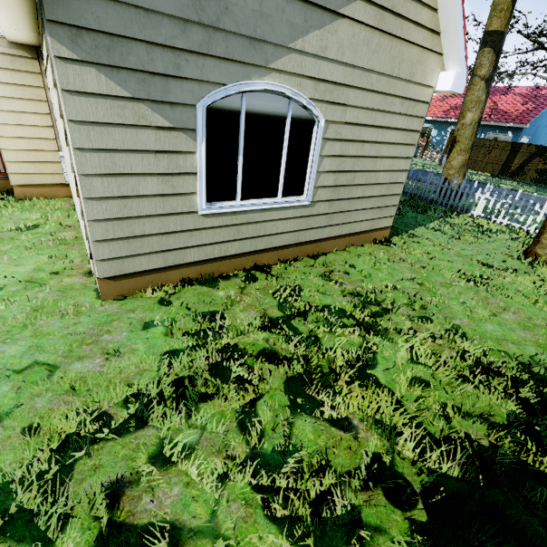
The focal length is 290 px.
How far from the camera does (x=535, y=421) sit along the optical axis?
284cm

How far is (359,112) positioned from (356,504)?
5.05m

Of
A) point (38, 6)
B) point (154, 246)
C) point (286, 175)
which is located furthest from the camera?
point (286, 175)

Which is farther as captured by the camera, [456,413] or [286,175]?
[286,175]

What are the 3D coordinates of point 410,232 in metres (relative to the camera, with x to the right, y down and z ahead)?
(3.57, -1.09, 7.56)

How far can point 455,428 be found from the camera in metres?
2.69

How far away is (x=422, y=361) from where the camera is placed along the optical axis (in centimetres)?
338

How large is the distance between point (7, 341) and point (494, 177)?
91.8ft

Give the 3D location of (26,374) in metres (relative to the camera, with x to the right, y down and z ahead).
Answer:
(-2.29, 0.93, 2.69)

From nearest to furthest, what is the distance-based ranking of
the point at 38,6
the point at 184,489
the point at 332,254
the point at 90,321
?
the point at 184,489 < the point at 38,6 < the point at 90,321 < the point at 332,254

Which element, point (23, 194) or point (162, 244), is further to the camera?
point (23, 194)

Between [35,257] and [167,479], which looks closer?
[167,479]

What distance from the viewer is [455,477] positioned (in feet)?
7.60

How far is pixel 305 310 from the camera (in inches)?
159

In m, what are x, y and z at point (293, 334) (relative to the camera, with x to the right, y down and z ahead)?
(0.25, 0.74, 3.56)

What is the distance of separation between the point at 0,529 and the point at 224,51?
4395mm

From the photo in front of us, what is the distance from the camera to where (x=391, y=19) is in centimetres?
422

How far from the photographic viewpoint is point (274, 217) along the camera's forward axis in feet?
15.3

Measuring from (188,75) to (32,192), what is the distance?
596 cm

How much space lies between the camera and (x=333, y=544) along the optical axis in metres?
1.86

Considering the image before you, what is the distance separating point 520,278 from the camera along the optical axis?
17.8 ft

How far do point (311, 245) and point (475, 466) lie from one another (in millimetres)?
3861

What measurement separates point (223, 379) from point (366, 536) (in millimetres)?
1604
